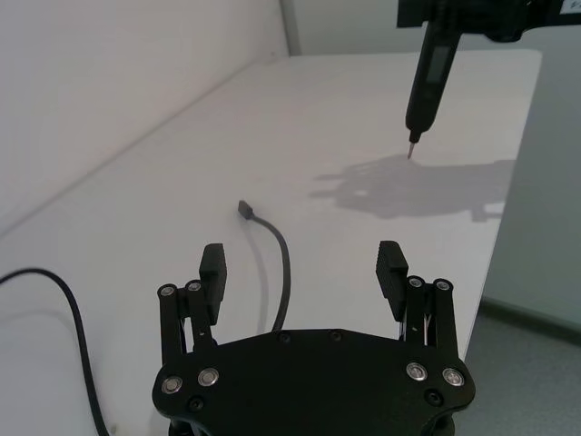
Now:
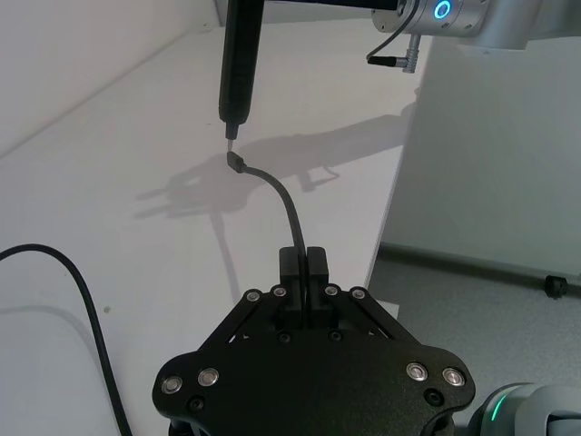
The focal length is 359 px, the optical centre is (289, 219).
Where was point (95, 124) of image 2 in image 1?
[149, 164]
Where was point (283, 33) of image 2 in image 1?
[355, 60]
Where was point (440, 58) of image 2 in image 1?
[544, 88]
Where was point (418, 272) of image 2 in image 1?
[496, 327]
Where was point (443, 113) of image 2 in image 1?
[542, 152]
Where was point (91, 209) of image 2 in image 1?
[126, 272]
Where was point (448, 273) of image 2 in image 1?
[534, 332]
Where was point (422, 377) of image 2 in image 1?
on the gripper
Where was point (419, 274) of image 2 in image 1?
[498, 329]
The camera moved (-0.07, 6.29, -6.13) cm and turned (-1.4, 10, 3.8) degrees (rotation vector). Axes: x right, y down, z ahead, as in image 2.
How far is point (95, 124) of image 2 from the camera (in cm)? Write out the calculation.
Match in image 1: (149, 164)
Lens distortion: small
With the camera's turn undone = (149, 164) rotated by (1.4, -10, -3.8) degrees = (66, 162)
Shift in y = 162 − 124 = 38 px
Pixels from centre = 162 − 219 = -57 px
Depth = (focal length × move down − pixels from centre × move ahead) / shift = (359 × 6.29 − (-57) × (-6.13)) / 38 = (2258.11 − 349.41) / 38 = 1908.7 / 38 = 50.2 cm
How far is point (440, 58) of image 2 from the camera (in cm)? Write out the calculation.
Match in image 1: (544, 88)
Lens distortion: small
With the camera's turn undone = (544, 88) rotated by (1.4, -10, -3.8) degrees = (453, 78)
Shift in y = 78 − 58 = 20 px
Pixels from centre = 78 − 219 = -141 px
Depth = (focal length × move down − pixels from centre × move ahead) / shift = (359 × 6.29 − (-141) × (-6.13)) / 20 = (2258.11 − 864.33) / 20 = 1393.78 / 20 = 69.7 cm
